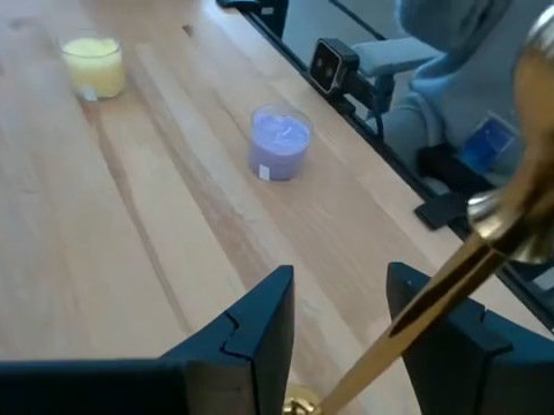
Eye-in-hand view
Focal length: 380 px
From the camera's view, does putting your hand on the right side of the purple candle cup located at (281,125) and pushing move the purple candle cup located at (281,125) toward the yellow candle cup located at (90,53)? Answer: yes
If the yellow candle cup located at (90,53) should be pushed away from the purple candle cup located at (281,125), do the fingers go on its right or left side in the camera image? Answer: right
